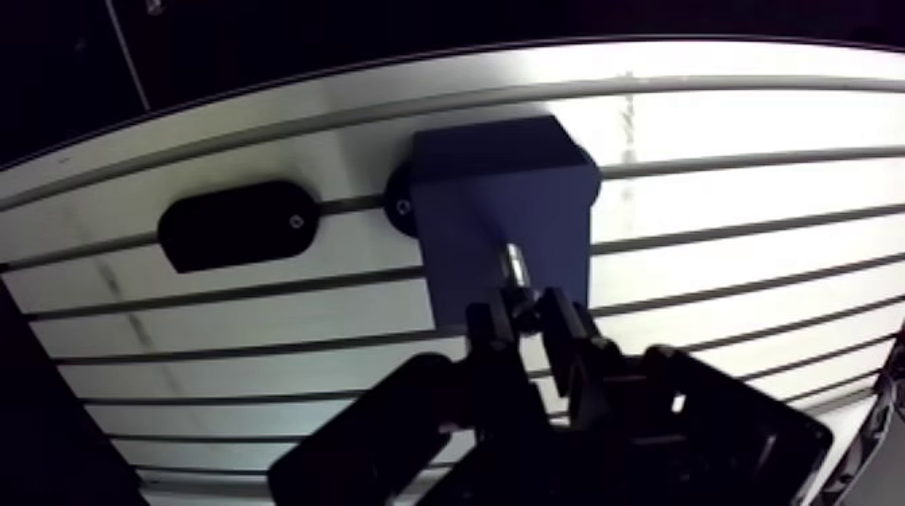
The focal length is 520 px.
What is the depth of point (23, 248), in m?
0.30
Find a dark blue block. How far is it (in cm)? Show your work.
Position in the image: (504, 174)
Edges: (418, 230), (589, 208)
Span in the image = sqrt((589 - 418)^2 + (230 - 208)^2) = 172 px
True span ≈ 7.3 cm
Depth = focal length * true span / span in the image = 520 * 7.3 / 172 = 22.1 cm
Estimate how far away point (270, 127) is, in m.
0.27
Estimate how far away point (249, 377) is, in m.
0.36
